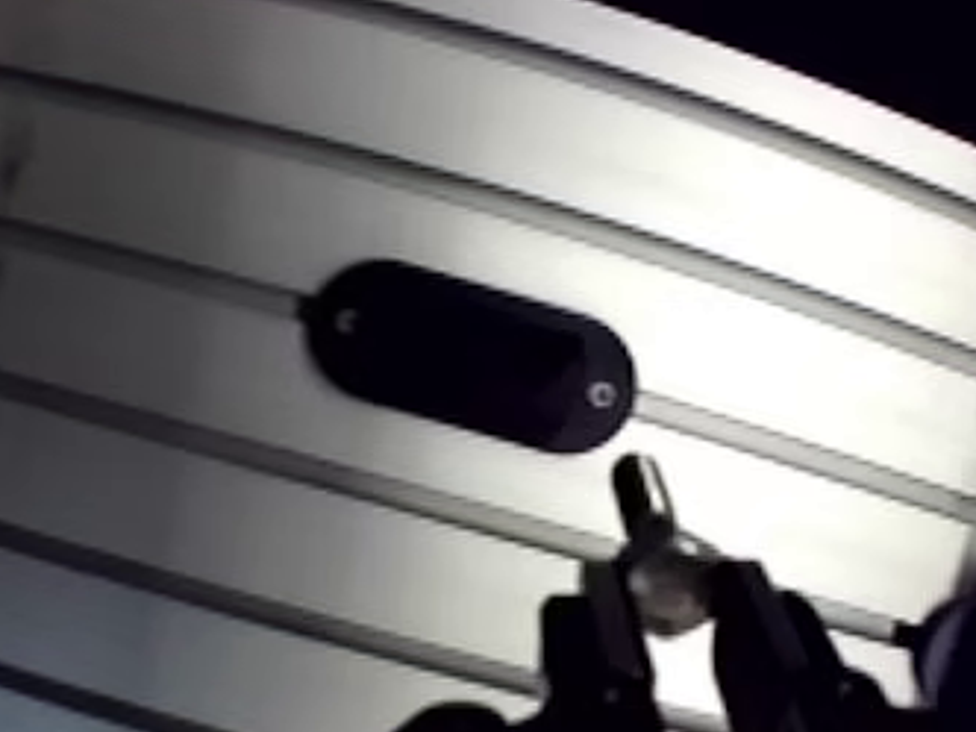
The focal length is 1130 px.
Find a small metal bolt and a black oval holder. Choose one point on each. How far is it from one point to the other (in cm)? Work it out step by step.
Small metal bolt: pixel (651, 530), depth ~ 18.6 cm
Black oval holder: pixel (468, 354), depth ~ 34.6 cm
Difference in the image plane ~ 5.8 cm
Depth difference = 34.6 - 18.6 = 16.0 cm
Total distance = sqrt(difference in the image plane**2 + depth difference**2) = sqrt(5.8**2 + 16.0**2) = 17.0 cm
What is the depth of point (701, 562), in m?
0.177
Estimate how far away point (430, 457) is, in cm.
36.2
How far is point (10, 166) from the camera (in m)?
0.339
